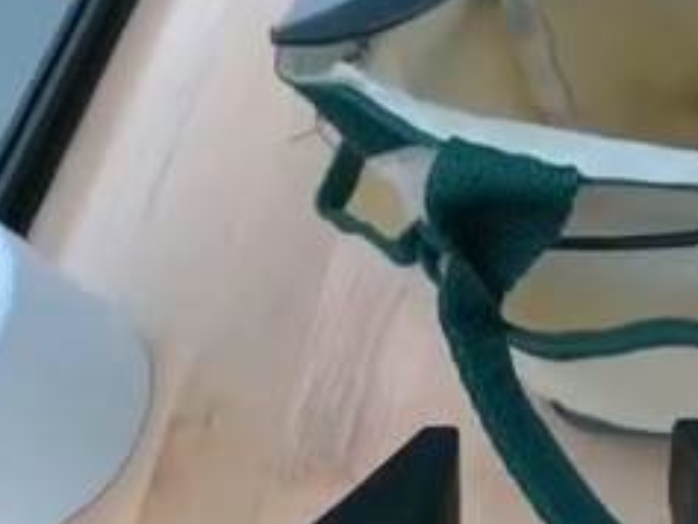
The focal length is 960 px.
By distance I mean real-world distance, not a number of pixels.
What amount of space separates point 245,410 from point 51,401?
62 millimetres

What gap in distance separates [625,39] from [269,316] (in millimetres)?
183

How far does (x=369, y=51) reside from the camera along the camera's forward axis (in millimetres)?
172

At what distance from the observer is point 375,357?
1.060 ft

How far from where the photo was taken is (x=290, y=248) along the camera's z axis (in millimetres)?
367

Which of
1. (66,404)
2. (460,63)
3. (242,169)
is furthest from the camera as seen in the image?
(242,169)

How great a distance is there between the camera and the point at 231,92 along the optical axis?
1.418 ft

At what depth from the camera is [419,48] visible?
0.591 feet

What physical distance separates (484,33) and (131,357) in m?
0.209

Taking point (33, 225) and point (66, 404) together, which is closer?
point (66, 404)

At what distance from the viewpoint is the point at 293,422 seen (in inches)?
12.79

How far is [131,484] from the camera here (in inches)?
13.43

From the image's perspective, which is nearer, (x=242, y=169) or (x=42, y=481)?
(x=42, y=481)

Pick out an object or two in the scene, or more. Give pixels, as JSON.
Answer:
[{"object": "green loop handle", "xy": [531, 443]}]

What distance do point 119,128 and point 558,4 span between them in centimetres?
29.3

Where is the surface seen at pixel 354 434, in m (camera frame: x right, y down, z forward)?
(0.003, 0.056, 0.311)

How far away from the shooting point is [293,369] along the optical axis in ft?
1.103

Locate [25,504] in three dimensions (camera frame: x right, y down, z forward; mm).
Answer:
(-107, 81, 331)
